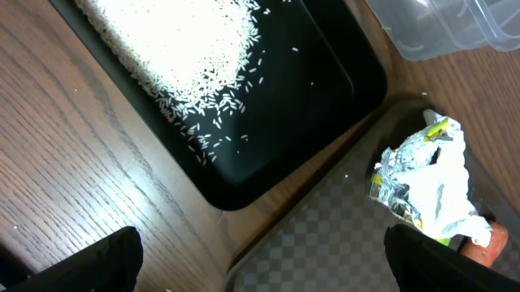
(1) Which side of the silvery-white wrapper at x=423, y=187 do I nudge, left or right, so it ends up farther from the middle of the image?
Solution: left
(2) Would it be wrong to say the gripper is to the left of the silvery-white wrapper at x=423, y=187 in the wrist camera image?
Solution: no
